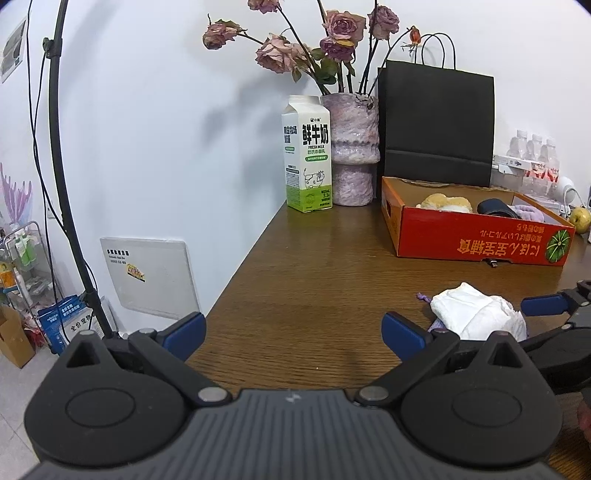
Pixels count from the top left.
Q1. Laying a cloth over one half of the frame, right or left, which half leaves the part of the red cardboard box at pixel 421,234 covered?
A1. right

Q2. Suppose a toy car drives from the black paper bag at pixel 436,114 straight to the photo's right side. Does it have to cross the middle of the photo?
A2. no

